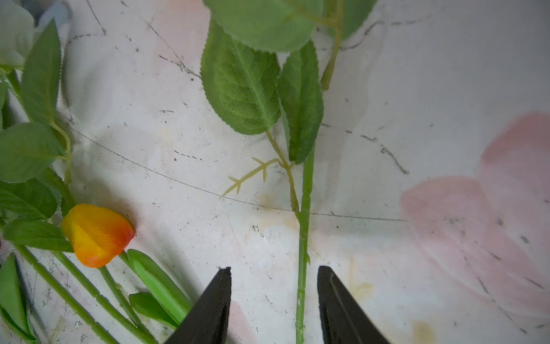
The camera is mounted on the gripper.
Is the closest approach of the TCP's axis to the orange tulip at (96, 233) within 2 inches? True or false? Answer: false
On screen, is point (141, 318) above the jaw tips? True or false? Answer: false
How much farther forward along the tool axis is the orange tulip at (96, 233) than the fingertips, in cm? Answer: 3.6 centimeters
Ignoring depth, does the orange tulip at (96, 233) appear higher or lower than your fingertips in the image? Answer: higher
